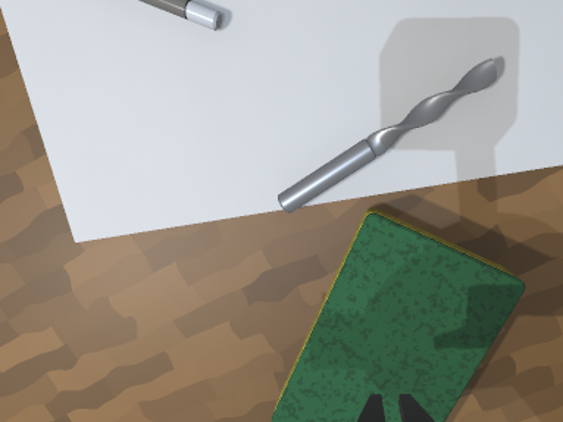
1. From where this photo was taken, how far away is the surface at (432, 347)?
About 158 millimetres.
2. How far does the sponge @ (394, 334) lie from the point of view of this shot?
About 161 millimetres.
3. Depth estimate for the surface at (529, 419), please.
About 178 millimetres.
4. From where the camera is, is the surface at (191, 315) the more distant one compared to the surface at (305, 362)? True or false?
True.
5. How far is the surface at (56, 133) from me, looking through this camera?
About 209 millimetres.
